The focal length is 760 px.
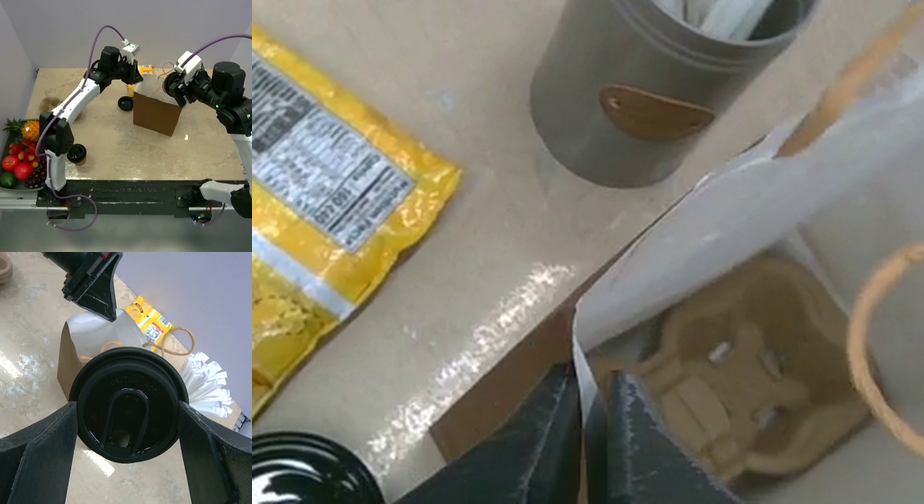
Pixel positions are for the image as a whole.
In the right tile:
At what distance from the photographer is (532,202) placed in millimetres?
435

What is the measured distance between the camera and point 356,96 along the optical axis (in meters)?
0.397

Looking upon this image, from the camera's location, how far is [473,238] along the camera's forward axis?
41.9 cm

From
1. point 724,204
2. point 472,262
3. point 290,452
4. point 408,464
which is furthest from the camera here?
point 472,262

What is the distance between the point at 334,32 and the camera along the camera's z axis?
43.5cm

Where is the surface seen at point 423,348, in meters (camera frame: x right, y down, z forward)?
(-0.083, 0.049, 0.393)

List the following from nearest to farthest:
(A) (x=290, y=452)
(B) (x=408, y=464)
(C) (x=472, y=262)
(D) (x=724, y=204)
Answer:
(D) (x=724, y=204) < (A) (x=290, y=452) < (B) (x=408, y=464) < (C) (x=472, y=262)

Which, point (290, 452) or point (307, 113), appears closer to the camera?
point (290, 452)

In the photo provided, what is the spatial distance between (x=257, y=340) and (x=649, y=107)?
0.691 feet

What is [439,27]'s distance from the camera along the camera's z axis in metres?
0.455

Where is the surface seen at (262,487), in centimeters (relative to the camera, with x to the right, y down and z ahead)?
(-14.2, 10.3, 33.8)

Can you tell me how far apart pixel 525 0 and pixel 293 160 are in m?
0.183

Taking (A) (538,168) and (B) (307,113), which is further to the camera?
(A) (538,168)

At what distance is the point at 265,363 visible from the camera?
1.153 ft

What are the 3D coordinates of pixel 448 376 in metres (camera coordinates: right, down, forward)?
(-0.070, 0.064, 0.392)

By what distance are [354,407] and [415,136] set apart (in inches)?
5.95

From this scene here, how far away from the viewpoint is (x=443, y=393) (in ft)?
1.274

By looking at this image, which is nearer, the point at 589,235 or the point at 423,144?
the point at 423,144

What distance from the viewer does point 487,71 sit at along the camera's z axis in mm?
454

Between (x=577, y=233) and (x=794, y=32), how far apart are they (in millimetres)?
171

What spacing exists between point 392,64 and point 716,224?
1.052ft

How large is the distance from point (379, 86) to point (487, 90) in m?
0.061

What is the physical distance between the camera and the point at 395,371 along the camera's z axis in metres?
0.385
